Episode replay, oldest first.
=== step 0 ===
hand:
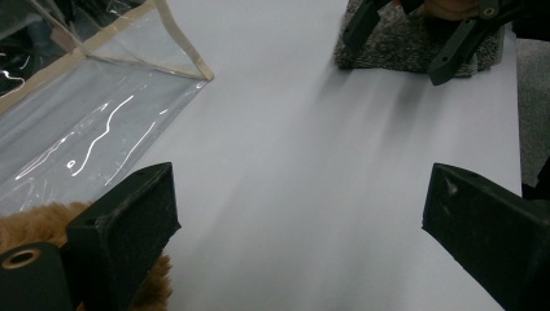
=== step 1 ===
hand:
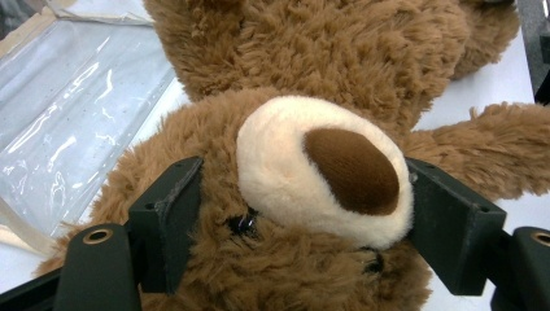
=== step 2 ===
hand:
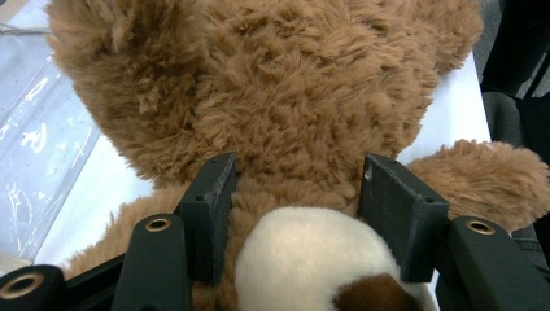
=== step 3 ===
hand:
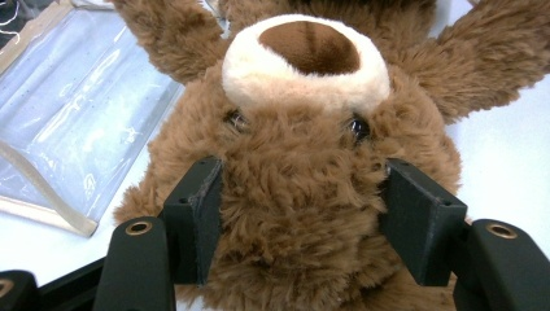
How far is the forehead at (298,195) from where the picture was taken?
8.6 cm.
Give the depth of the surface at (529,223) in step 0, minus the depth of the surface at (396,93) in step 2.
-4.1 cm.
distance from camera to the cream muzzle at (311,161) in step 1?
8.1 cm.
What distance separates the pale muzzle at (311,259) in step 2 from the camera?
7.1 cm.
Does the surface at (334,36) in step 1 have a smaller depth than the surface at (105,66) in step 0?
Yep.
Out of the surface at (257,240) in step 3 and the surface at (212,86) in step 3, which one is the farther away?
The surface at (212,86) in step 3.
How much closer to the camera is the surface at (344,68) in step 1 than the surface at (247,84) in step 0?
16.5 cm.
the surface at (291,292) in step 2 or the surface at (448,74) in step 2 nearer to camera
The surface at (291,292) in step 2.
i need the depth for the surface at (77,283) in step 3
5.9 cm.
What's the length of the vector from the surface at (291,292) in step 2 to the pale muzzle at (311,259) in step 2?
0.9 cm.
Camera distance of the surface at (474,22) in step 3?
15.0 cm.
